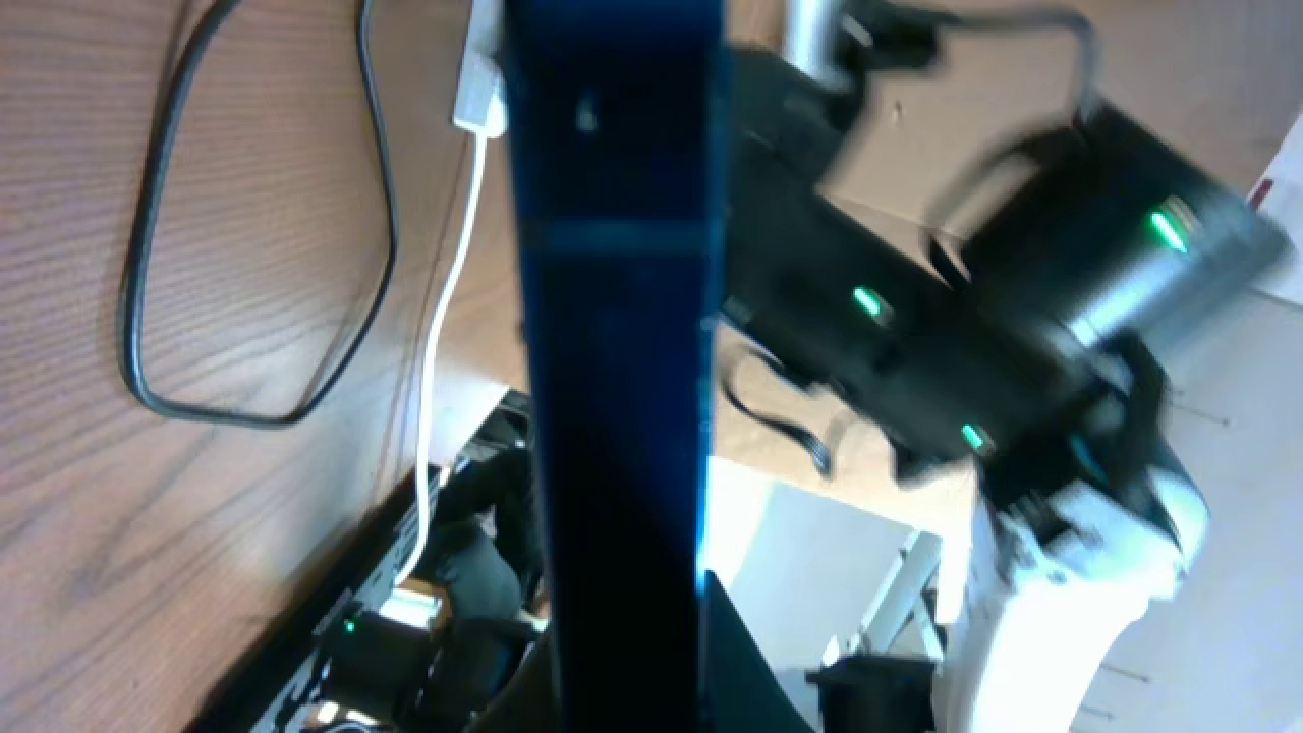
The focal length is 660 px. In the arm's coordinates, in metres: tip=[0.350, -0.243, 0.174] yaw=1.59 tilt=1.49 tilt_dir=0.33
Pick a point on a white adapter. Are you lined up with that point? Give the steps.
White adapter: pixel (481, 94)
Where the gripper would land if lowered straight down: left of the image
Error right in the image ≈ 0.128 m
Error up in the image ≈ -0.362 m
Image right, in the arm's axes = (cos(yaw), sin(yaw)) = (cos(1.59), sin(1.59)) = (-0.019, 1.000)
Image up, in the arm's axes = (-sin(yaw), cos(yaw)) = (-1.000, -0.019)
Move = error right × image right + error up × image up = 0.128 × (-0.019, 1.000) + (-0.362) × (-1.000, -0.019) = (0.360, 0.135) m
Goal = tip + move = (0.350, -0.243) + (0.360, 0.135) = (0.710, -0.108) m
Length of the move = √(0.360² + 0.135²) = 0.384 m
Lined up (within 0.02 m)? 0.384 ≥ 0.02, so no
